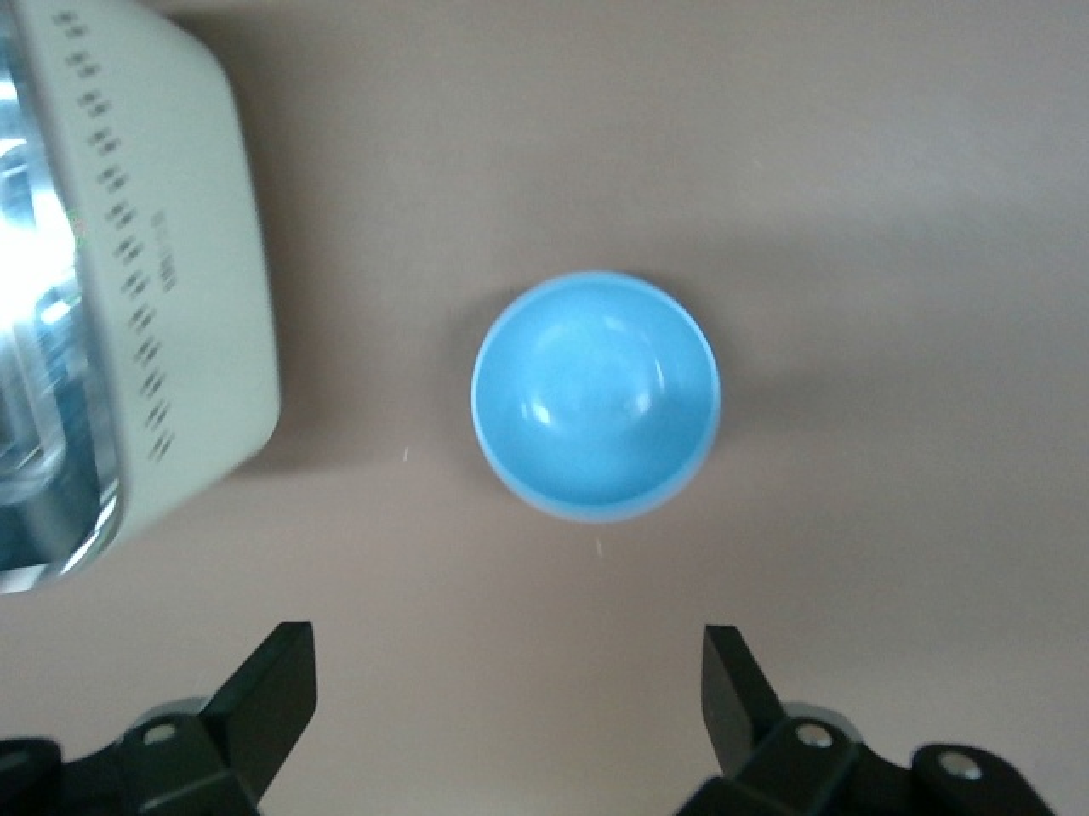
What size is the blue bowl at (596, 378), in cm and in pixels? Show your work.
Real size ≈ 14.0 cm
Opposite edges: (596, 272), (596, 521)
Size in pixels = 521 − 272 = 249 px
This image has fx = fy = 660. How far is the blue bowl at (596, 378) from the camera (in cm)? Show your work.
Depth = focal length × real size ÷ size in pixels = 660 × 14.0 ÷ 249 = 37.1 cm
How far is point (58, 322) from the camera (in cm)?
23.2
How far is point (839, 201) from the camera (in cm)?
38.8
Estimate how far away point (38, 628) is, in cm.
45.2
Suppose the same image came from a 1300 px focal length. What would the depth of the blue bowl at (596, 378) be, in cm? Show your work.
Depth = focal length × real size ÷ size in pixels = 1300 × 14.0 ÷ 249 = 73.1 cm
